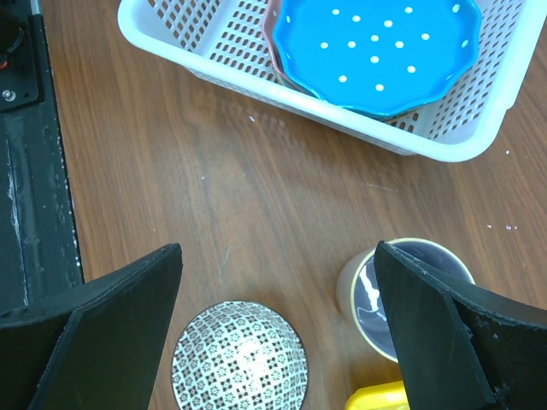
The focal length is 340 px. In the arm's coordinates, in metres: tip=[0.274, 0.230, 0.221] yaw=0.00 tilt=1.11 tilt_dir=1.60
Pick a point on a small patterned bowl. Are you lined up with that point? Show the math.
Small patterned bowl: at (240, 356)
Spot straight below the gripper: (291, 272)
Error right in the picture: about -0.036 m
Error up in the picture: about -0.067 m
Picture right, in the arm's axes = (cos(yaw), sin(yaw)) = (cos(0.00), sin(0.00)) = (1.000, 0.000)
Picture up, in the arm's axes = (-sin(yaw), cos(yaw)) = (0.000, 1.000)
Move = error right * picture right + error up * picture up = -0.036 * (1.000, 0.000) + (-0.067) * (0.000, 1.000) = (-0.036, -0.067) m
Target = tip + move = (0.274, 0.230) + (-0.036, -0.067) = (0.238, 0.163) m
Length of the move = sqrt((-0.036)^2 + (-0.067)^2) = 0.076 m
Lined up (within 0.02 m)? 0.076 >= 0.02, so no
